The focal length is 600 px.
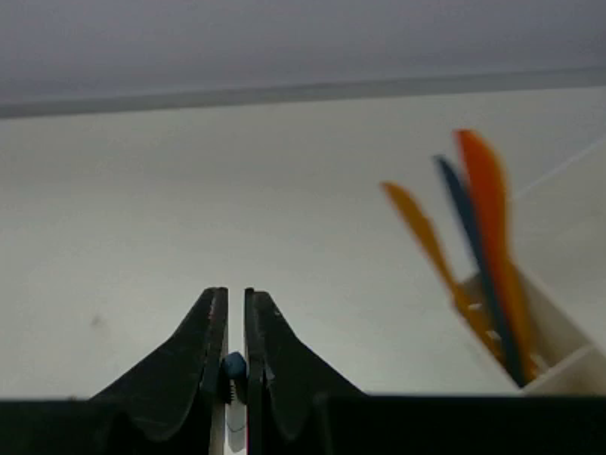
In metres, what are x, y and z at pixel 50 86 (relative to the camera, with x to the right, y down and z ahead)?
(-0.334, -0.186, 0.753)

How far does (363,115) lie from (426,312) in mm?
207

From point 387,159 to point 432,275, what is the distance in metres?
0.122

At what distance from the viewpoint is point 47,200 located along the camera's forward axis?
63.7 cm

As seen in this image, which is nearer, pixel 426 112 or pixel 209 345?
pixel 209 345

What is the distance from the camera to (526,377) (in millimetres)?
338

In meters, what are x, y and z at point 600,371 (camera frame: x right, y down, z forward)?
(0.156, 0.076, 0.332)

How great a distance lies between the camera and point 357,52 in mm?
601

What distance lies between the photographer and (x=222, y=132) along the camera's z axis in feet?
2.023

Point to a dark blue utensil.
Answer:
(233, 365)

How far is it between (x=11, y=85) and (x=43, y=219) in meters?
0.262

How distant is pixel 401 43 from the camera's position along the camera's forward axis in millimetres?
581

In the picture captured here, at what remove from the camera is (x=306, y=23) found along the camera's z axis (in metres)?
0.581

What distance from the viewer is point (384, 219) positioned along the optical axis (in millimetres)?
517

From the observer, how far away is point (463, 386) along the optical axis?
1.429 feet

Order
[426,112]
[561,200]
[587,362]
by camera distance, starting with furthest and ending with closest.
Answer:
[426,112]
[561,200]
[587,362]

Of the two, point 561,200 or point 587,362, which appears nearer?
point 587,362

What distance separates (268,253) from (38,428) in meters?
0.497
